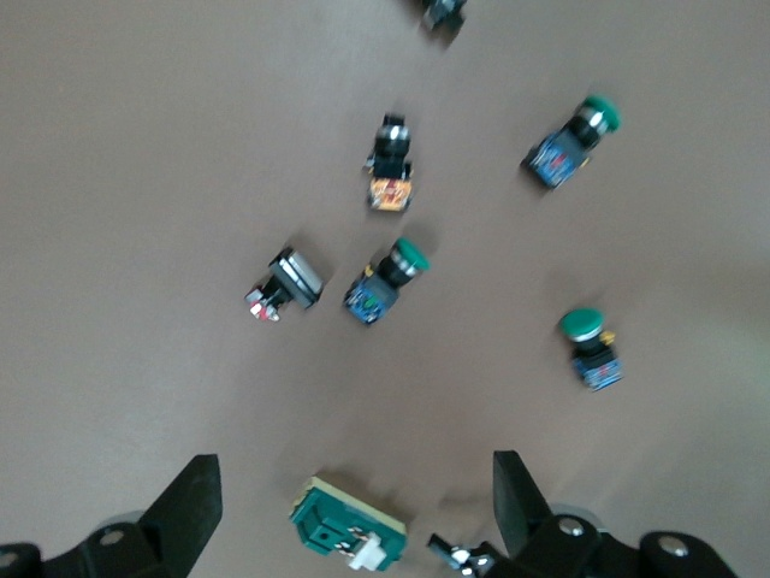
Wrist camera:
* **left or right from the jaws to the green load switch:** left
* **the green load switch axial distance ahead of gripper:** 26.2 centimetres
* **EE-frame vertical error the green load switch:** 19.3 centimetres down
